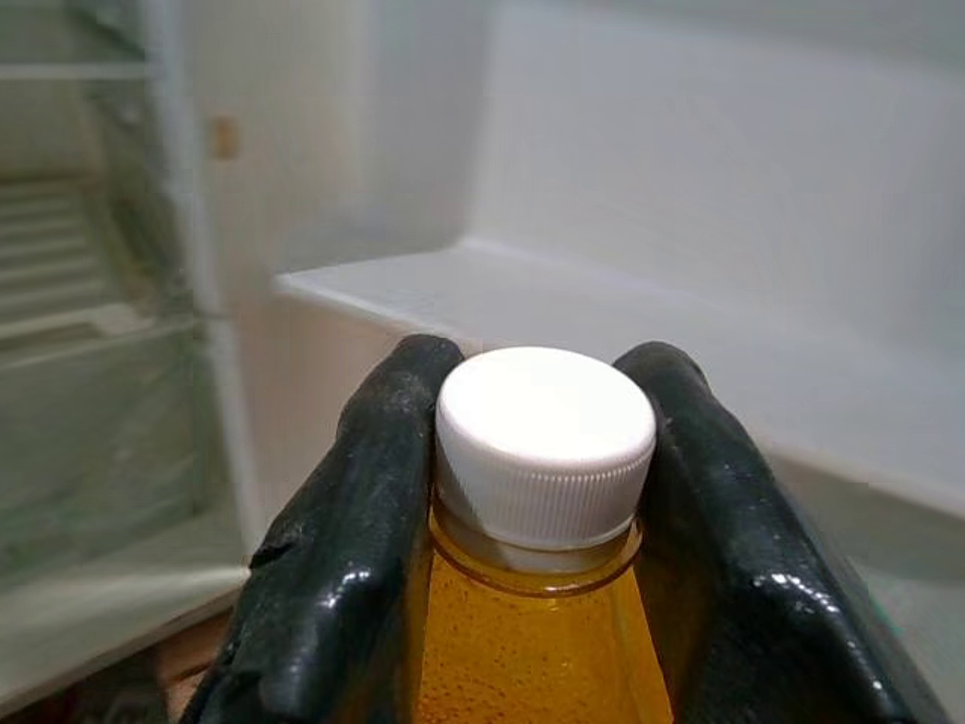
Input: Taking the white cap at (x=548, y=433) as the starting point, is the orange juice bottle up or down in the frame?
Output: Down.
Input: Given a 10 mm finger opening, is the white cap at (x=548, y=433) too wide? Answer yes or no.
Output: Yes.
